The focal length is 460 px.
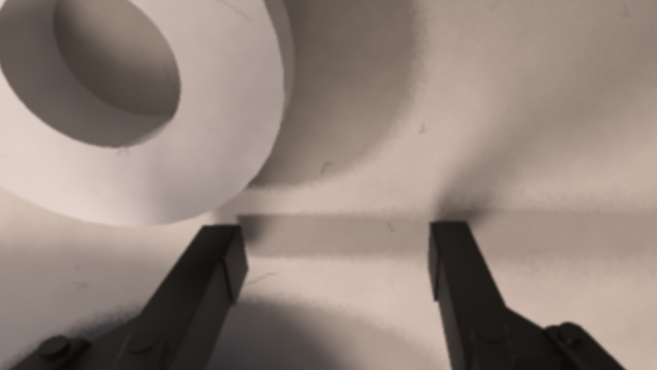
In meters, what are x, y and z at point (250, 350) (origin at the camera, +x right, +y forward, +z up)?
(-0.026, 0.159, -0.057)

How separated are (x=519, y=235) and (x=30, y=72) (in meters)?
0.126

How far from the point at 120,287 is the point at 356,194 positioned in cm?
7.8

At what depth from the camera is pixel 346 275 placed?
141 millimetres

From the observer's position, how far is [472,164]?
0.395 feet

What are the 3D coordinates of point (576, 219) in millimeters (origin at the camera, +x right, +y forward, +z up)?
(74, 127, -10)

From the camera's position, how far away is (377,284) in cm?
14.2

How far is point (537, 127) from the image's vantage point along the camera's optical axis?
114 mm

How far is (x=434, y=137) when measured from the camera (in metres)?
0.117

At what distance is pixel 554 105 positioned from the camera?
0.364 ft

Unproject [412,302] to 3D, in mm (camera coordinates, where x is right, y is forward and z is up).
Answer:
(28, 145, -39)

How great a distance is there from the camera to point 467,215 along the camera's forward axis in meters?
0.128

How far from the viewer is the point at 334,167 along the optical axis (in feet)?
0.404

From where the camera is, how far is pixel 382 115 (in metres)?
0.115
